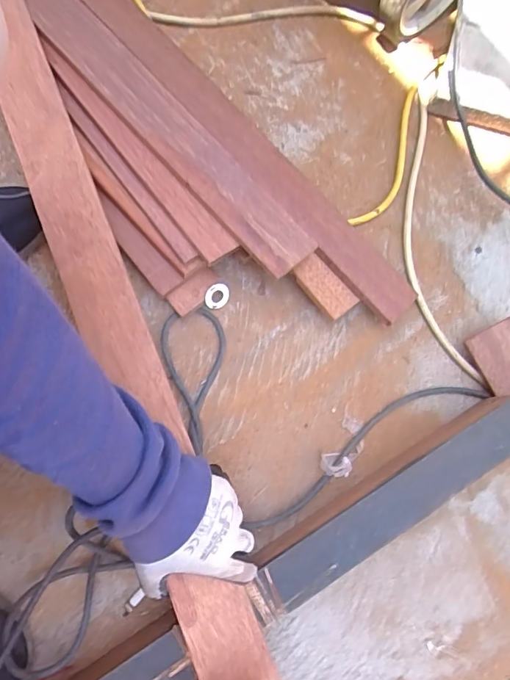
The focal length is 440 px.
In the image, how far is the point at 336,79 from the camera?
60.5 cm

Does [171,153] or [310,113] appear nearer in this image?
[171,153]

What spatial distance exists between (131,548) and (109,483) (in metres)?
0.080

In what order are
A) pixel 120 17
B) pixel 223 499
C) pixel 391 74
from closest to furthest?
pixel 223 499 → pixel 120 17 → pixel 391 74

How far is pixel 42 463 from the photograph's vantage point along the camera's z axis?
0.924 feet

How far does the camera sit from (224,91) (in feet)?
1.907

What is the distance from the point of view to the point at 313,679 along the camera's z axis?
45.8 cm

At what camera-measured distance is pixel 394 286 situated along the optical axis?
1.729 feet

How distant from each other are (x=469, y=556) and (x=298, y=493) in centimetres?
20.2

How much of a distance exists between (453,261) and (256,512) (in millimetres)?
391

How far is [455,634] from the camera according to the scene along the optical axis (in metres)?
0.471

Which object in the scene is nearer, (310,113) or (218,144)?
(218,144)

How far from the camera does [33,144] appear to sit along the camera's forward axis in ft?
1.568

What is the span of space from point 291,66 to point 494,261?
37.8 cm

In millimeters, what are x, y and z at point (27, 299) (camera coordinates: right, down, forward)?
(-123, -22, 239)

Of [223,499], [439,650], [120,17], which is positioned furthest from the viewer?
[120,17]

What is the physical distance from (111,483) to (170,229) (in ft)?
0.947

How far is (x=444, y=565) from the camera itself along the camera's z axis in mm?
488

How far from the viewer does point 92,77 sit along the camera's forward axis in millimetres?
511

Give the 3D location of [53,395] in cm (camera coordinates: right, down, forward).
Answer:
(-11.6, 3.2, 25.4)

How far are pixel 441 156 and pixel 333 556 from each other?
512 mm

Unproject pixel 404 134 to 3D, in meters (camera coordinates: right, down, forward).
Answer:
(0.200, -0.274, 0.590)
